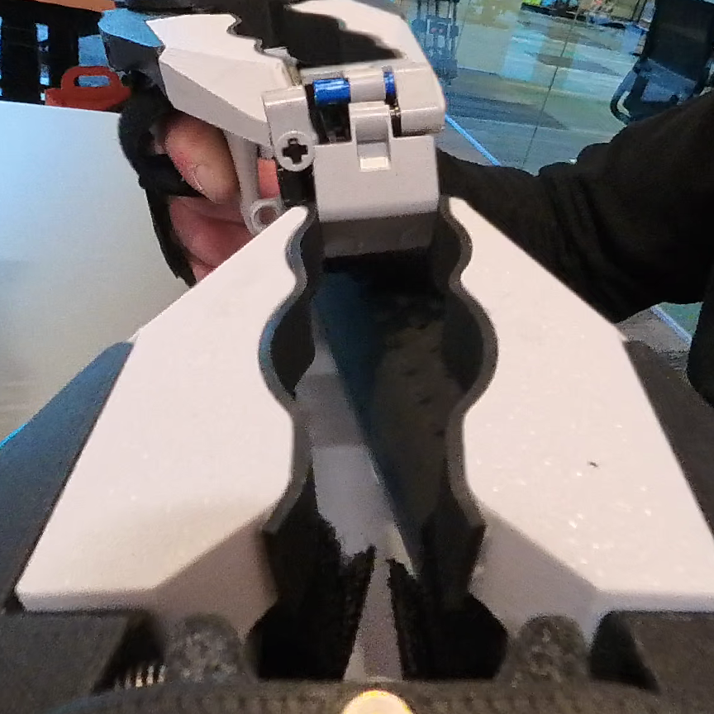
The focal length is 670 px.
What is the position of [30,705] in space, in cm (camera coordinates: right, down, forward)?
(-2.6, 2.8, 6.0)

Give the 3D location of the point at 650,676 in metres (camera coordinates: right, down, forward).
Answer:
(0.025, 0.026, 0.060)

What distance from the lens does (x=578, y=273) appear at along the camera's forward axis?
44.4 centimetres

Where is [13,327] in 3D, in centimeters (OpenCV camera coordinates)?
(-17.7, -2.0, 35.4)

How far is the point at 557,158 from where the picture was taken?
130.80 inches

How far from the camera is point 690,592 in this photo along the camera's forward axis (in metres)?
0.07

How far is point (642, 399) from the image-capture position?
0.08 m

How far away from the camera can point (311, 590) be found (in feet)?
0.87

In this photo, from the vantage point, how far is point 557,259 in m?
0.45

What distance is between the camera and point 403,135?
13.1cm

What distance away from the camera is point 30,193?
468 millimetres

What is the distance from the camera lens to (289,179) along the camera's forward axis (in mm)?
148
